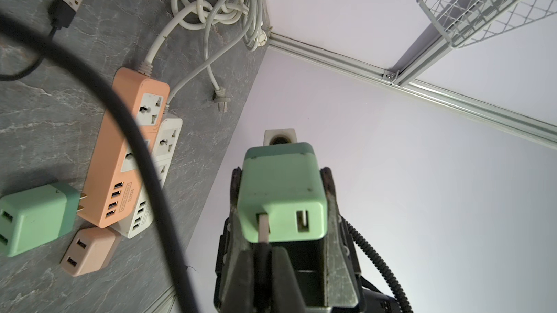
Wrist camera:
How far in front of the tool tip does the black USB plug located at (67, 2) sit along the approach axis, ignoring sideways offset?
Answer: 127mm forward.
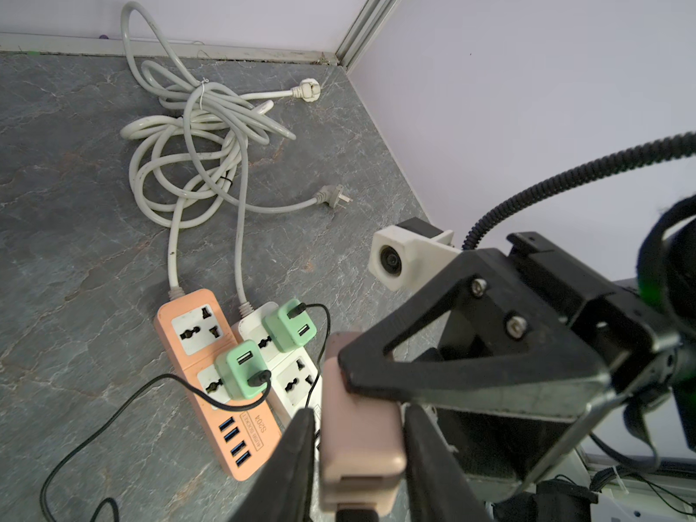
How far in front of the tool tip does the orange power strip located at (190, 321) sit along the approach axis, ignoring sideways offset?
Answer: 151mm forward.
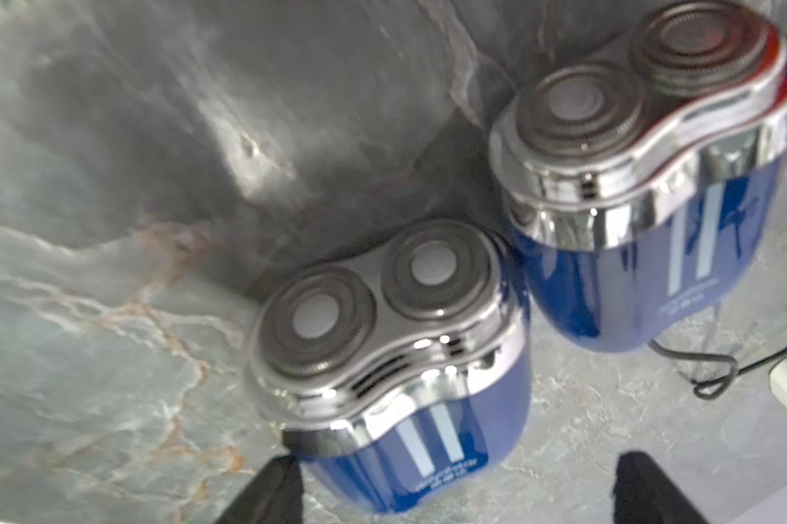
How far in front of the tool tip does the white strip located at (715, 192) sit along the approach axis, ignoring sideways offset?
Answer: 14mm forward.
